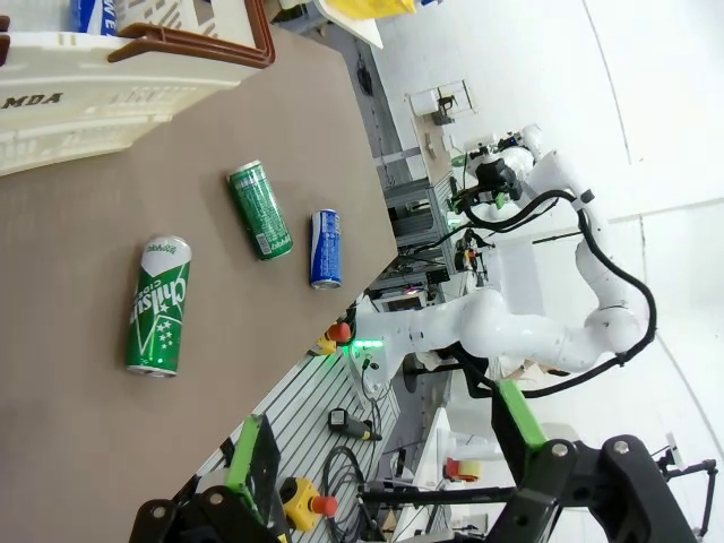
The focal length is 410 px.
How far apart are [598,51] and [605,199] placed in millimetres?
1528

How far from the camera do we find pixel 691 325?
3.251m

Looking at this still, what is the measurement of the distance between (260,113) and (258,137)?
0.048 meters

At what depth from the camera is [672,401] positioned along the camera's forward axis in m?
2.577

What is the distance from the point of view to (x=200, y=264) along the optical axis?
1.533 feet

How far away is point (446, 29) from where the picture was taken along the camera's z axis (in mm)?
3719

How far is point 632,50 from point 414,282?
3181 mm

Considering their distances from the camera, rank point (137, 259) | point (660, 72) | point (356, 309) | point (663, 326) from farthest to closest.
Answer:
point (663, 326) > point (660, 72) > point (356, 309) > point (137, 259)

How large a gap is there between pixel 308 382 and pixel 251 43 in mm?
698

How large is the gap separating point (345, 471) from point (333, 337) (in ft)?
1.150

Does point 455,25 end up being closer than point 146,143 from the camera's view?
No

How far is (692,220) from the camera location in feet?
10.613

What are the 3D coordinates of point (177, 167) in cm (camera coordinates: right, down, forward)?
(-22.5, -13.4, 44.9)

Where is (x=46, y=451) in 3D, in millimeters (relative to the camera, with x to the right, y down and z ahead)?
(-263, 144, 246)

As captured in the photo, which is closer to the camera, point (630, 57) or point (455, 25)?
point (630, 57)

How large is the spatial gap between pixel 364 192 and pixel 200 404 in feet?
2.287

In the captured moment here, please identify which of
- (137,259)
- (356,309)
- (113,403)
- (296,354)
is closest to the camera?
(113,403)

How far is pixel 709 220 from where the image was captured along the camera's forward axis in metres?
3.129

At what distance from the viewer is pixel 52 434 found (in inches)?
10.07

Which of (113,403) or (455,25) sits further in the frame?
(455,25)

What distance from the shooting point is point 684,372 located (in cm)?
275.0

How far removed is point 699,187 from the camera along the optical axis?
10.145 ft

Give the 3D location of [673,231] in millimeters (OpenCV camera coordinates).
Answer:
(3227, -495, 3390)
